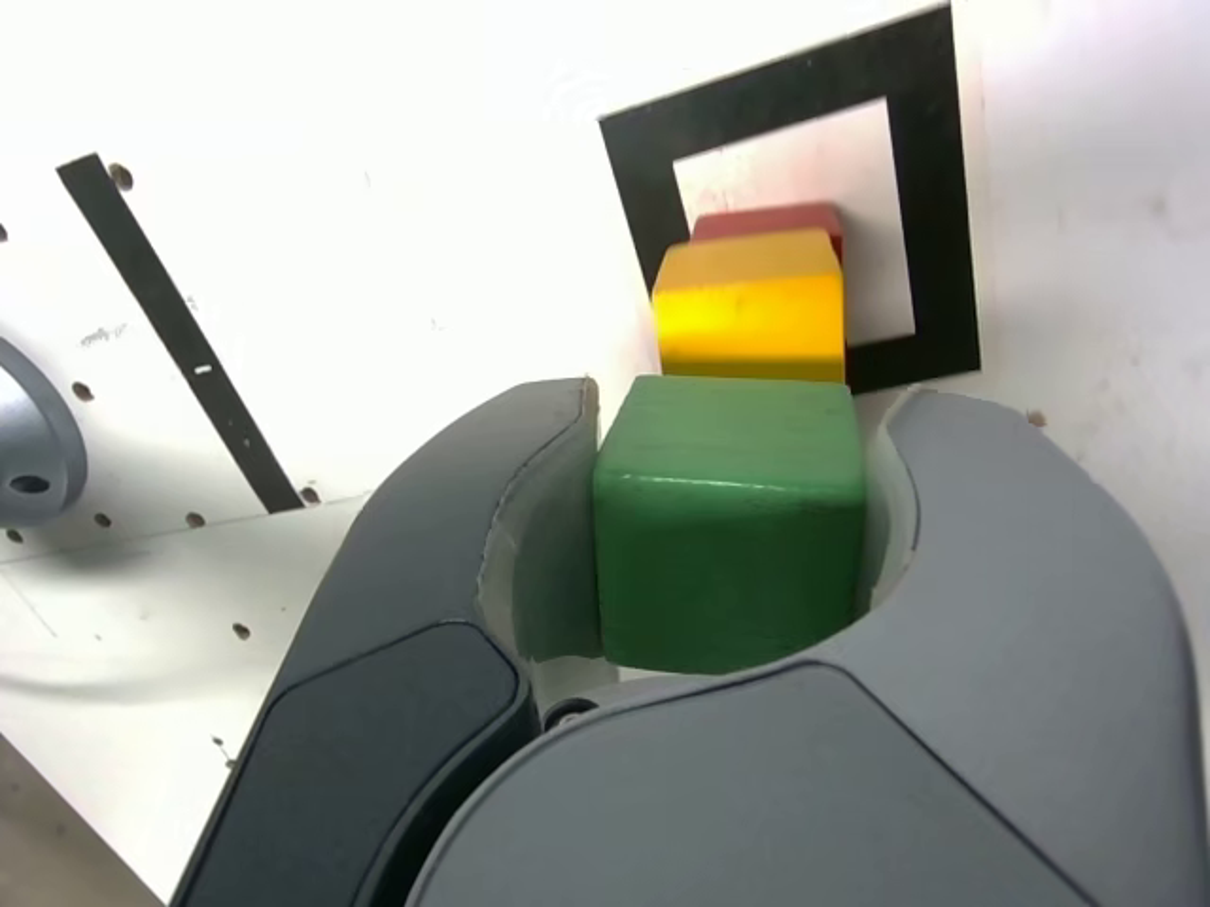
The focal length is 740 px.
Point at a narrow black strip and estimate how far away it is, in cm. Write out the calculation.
Pixel: (95, 193)
Edges: (75, 161), (283, 508)
Size in the image = √((283 - 75)² + (508 - 161)²) = 405 px
Physical size ≈ 14.8 cm
Depth = focal length · physical size / size in the image = 740 · 14.8 / 405 = 27.0 cm
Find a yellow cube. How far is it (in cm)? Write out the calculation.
Pixel: (749, 307)
Edges: (655, 311), (842, 305)
Size in the image = √((842 - 655)² + (311 - 305)²) = 187 px
Physical size ≈ 3.9 cm
Depth = focal length · physical size / size in the image = 740 · 3.9 / 187 = 15.4 cm
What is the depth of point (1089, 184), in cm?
20.5
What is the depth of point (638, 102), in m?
0.215
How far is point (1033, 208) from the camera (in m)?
0.210
